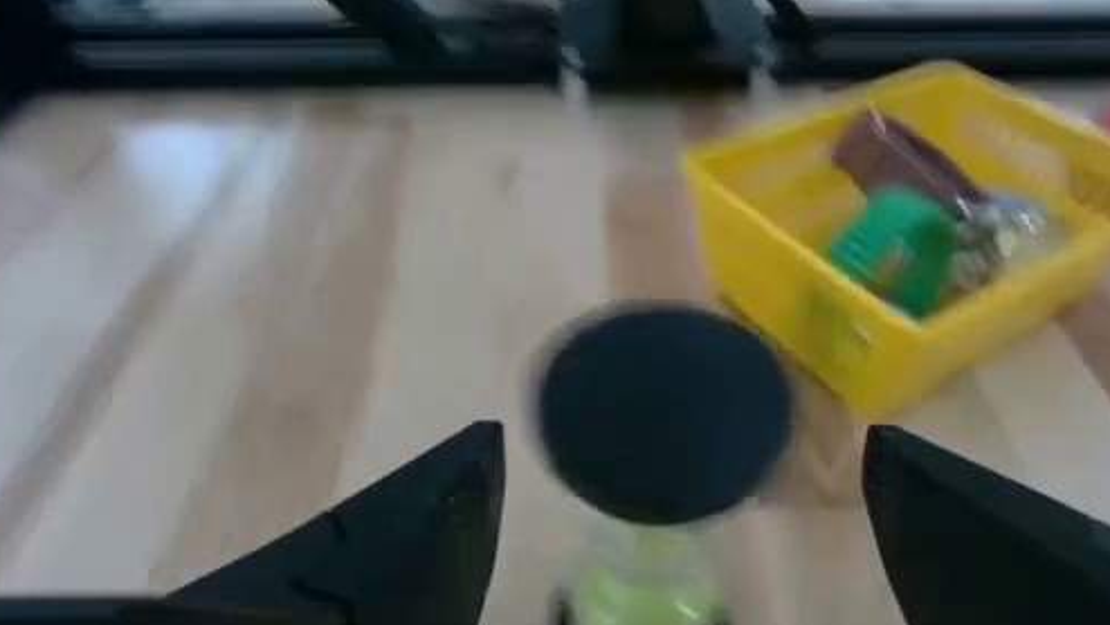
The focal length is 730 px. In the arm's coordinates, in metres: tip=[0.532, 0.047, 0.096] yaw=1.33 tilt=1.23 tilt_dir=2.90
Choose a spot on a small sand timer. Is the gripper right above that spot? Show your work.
Small sand timer: at (663, 401)
Spot straight below the gripper: (685, 475)
Offset right in the picture ≈ -0.003 m
Offset up in the picture ≈ 0.015 m
Picture right, in the arm's axes = (cos(yaw), sin(yaw)) = (cos(1.33), sin(1.33)) = (0.238, 0.971)
Picture up, in the arm's axes = (-sin(yaw), cos(yaw)) = (-0.971, 0.238)
Move = offset right · picture right + offset up · picture up = -0.003 · (0.238, 0.971) + 0.015 · (-0.971, 0.238) = (-0.015, 0.001) m
New position = tip + move = (0.532, 0.047) + (-0.015, 0.001) = (0.517, 0.048) m
Length of the move = √((-0.015)² + 0.001²) = 0.015 m
Lined up (within 0.02 m)? 0.015 < 0.02, so yes
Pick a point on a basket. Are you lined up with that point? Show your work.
Basket: at (783, 293)
Spot straight below the gripper: (685, 475)
Offset right in the picture ≈ 0.045 m
Offset up in the picture ≈ 0.126 m
Picture right, in the arm's axes = (cos(yaw), sin(yaw)) = (cos(1.33), sin(1.33)) = (0.238, 0.971)
Picture up, in the arm's axes = (-sin(yaw), cos(yaw)) = (-0.971, 0.238)
Move = offset right · picture right + offset up · picture up = 0.045 · (0.238, 0.971) + 0.126 · (-0.971, 0.238) = (-0.112, 0.074) m
New position = tip + move = (0.532, 0.047) + (-0.112, 0.074) = (0.420, 0.121) m
Length of the move = √((-0.112)² + 0.074²) = 0.134 m
Lined up (within 0.02 m)? 0.134 ≥ 0.02, so no
